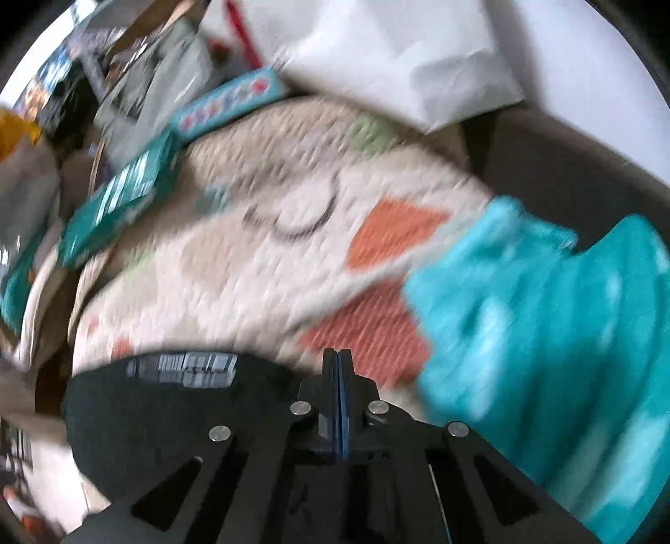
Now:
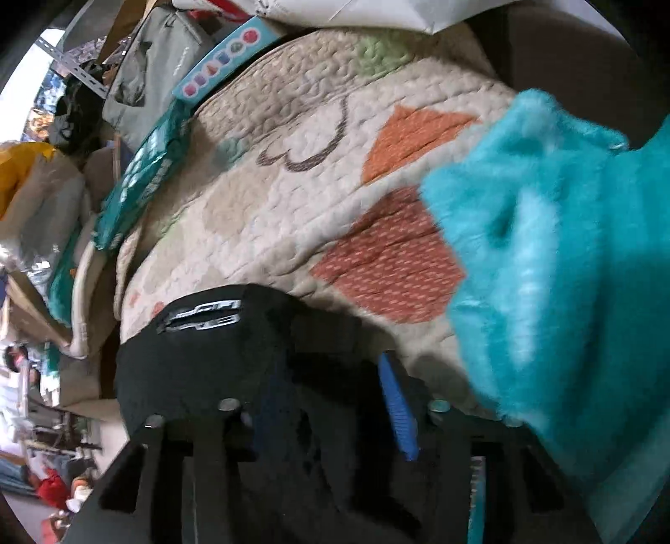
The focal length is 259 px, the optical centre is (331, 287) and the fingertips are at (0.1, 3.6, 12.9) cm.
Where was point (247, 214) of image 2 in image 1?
[230, 271]
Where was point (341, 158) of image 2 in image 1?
[328, 235]
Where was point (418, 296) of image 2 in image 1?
[391, 366]
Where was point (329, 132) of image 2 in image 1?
[320, 206]
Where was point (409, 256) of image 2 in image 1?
[385, 334]
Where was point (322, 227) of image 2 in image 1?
[314, 305]
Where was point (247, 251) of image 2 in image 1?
[229, 308]
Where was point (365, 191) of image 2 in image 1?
[354, 278]
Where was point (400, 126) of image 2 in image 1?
[385, 213]
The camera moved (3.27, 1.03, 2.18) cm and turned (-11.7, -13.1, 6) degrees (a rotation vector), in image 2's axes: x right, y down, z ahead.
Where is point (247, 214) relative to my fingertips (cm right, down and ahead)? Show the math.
Match in image 1: (230, 271)
Lens distortion: small
With the camera's turn undone = (230, 271) rotated by (11.7, 13.1, -6) degrees = (288, 226)
Shift in x = 288 - 247 = 41 px
Pixels from centre = 288 - 331 = -43 px
Depth = (focal length * move right - pixels from centre * move ahead) / shift = (259 * 3.27 - (-43) * 2.18) / 41 = (846.93 - (-93.74)) / 41 = 940.67 / 41 = 22.9 cm
Right of the camera: about -8.0 cm
Down from the camera: about -7.0 cm
From the fingertips = (right, down, depth) - fingertips = (-8.0, -7.0, 22.9) - (0.1, 3.6, 12.9) = (-8.1, -10.6, 10.0) cm
Between the fingers? no
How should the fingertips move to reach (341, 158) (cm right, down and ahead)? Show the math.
Match in image 1: (328, 235)
Lens distortion: small
With the camera's turn undone = (328, 235) rotated by (11.7, 13.1, -6) degrees = (381, 172)
Shift in x = 381 - 341 = 40 px
Pixels from centre = 381 - 331 = 50 px
Depth = (focal length * move right - pixels from centre * move ahead) / shift = (259 * 3.27 - 50 * 2.18) / 40 = (846.93 - 109) / 40 = 737.93 / 40 = 18.4 cm
Right of the camera: about 0.7 cm
Down from the camera: about -10.1 cm
From the fingertips = (right, down, depth) - fingertips = (0.7, -10.1, 18.4) - (0.1, 3.6, 12.9) = (0.6, -13.7, 5.5) cm
Between the fingers? no
